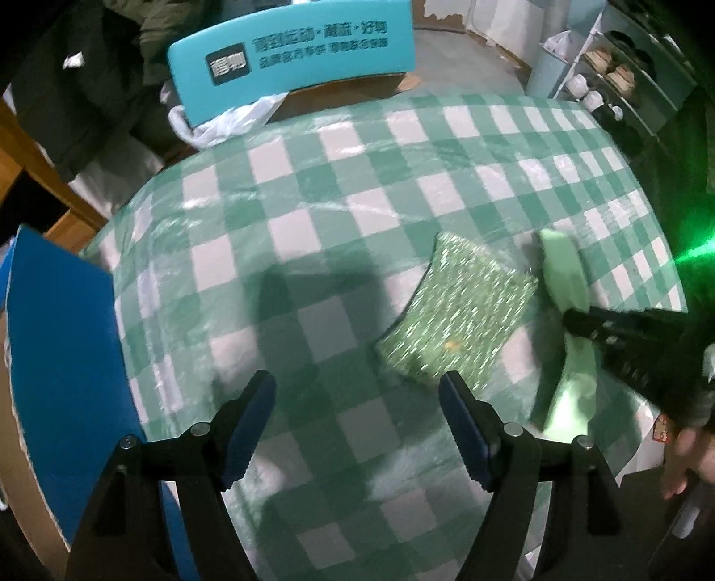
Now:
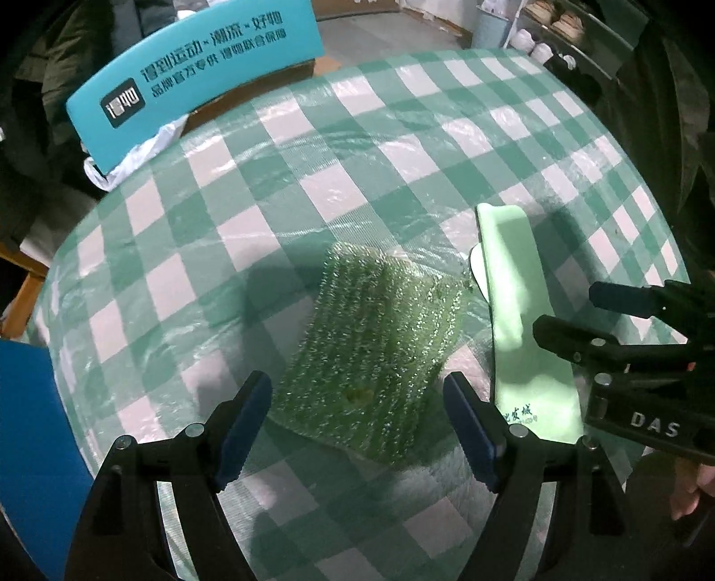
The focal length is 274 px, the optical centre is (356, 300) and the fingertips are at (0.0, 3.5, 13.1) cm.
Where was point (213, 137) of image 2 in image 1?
[344, 122]
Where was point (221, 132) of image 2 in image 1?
[352, 119]
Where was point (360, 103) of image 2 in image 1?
[463, 129]
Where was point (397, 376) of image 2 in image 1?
[482, 337]
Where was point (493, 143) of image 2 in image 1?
[553, 182]
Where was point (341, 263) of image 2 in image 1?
[449, 247]
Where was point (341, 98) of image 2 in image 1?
[449, 121]
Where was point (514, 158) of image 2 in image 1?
[566, 198]
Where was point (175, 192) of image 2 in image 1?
[305, 157]
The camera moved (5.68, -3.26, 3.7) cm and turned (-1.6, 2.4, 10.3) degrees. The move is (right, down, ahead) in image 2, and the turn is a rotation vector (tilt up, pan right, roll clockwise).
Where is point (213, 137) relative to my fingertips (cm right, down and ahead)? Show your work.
Match in image 1: (344, 122)
Lens distortion: too large to triangulate
Depth ≈ 15.1 cm
Right of the camera ≈ -10.2 cm
Down from the camera ≈ -11.6 cm
From the fingertips = (right, down, depth) - fingertips = (-10.2, -11.6, 15.1) - (0.0, 3.5, 13.1) = (-10.2, -15.1, 2.0) cm
Is that point where the fingertips would close? no
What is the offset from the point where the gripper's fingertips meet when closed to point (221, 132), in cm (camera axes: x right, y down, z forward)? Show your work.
Match in image 1: (352, 119)
Lens distortion: too large to triangulate
Depth ≈ 15.2 cm
Right of the camera ≈ -9.6 cm
Down from the camera ≈ -12.1 cm
From the fingertips = (right, down, depth) - fingertips = (-9.6, -12.1, 15.2) - (0.0, 3.5, 13.1) = (-9.6, -15.6, 2.1) cm
Is that point where the fingertips would close? no
